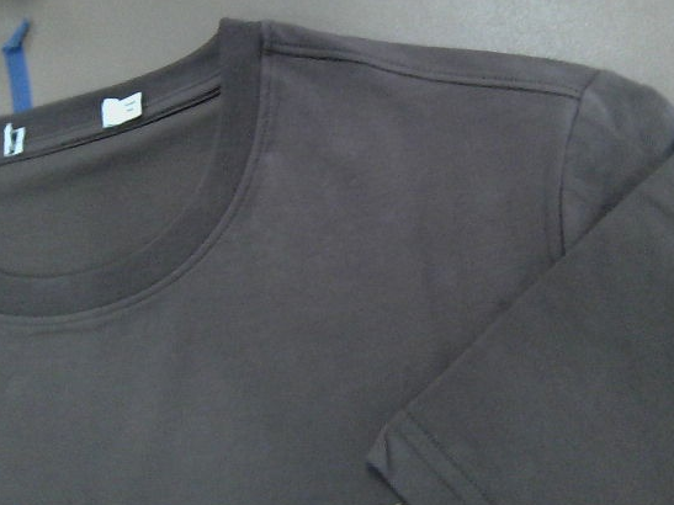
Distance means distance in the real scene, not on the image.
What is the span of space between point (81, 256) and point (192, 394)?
79mm

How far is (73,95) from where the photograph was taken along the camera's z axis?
10.42 inches

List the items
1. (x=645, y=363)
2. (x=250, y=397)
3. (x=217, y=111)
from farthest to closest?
(x=217, y=111) → (x=250, y=397) → (x=645, y=363)

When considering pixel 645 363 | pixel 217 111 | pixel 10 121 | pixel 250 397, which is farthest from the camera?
pixel 10 121

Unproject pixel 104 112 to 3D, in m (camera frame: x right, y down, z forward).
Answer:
(-0.105, -0.063, 0.257)

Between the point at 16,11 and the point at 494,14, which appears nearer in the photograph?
the point at 494,14

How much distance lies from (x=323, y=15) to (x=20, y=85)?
0.148 meters

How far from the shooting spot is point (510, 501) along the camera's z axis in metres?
0.201

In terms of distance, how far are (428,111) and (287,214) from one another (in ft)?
0.233

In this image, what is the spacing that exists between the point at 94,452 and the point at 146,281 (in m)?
0.072

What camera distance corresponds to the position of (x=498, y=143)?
221 millimetres

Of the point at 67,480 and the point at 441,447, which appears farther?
the point at 67,480

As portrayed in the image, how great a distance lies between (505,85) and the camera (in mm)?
224

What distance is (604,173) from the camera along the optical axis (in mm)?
211

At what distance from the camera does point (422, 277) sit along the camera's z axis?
0.721 ft

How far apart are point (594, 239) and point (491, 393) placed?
6.8 centimetres

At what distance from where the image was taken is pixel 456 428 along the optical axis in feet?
0.685

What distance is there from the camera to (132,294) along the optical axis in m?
0.243

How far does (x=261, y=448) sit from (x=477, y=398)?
85 mm

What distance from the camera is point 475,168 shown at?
22.2 centimetres

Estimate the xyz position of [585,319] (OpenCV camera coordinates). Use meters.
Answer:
(0.090, 0.024, 0.205)

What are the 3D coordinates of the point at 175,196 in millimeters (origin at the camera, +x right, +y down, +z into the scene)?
(-69, -24, 246)

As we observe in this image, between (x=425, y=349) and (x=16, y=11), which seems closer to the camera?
(x=425, y=349)
